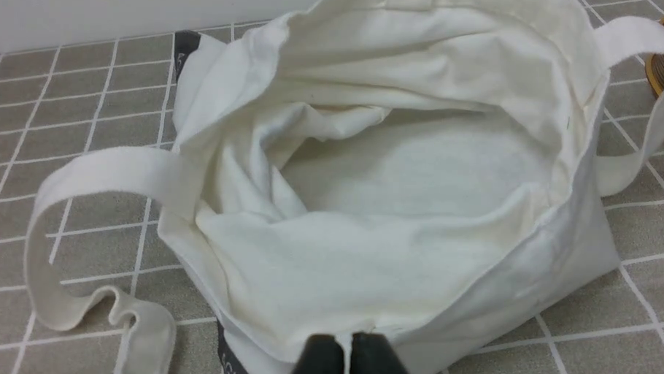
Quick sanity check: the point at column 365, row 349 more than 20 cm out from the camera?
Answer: No
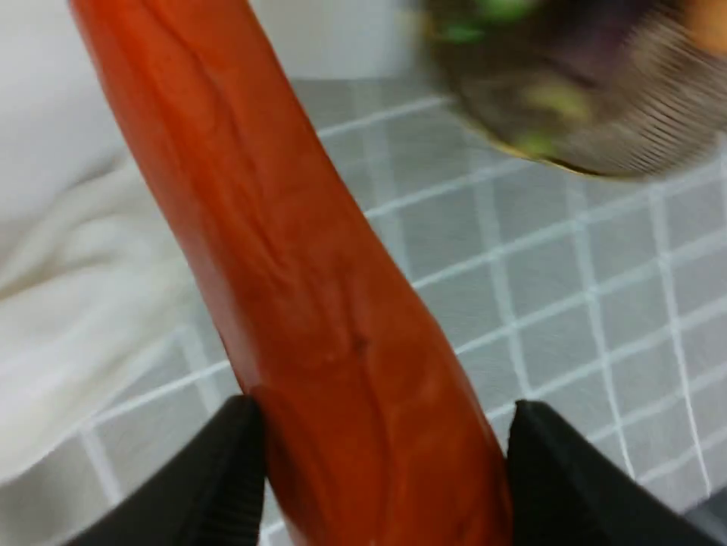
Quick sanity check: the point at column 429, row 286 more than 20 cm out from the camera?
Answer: Yes
